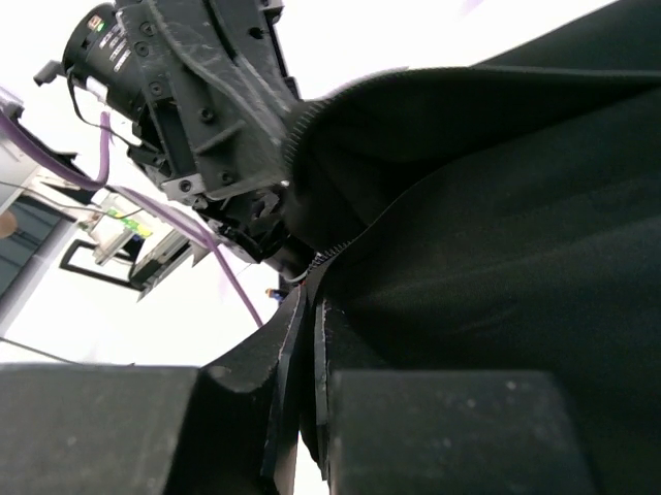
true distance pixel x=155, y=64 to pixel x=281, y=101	0.082 meters
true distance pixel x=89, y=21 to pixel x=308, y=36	0.434 meters
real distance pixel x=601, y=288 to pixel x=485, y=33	0.441 meters
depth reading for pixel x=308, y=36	0.612 meters
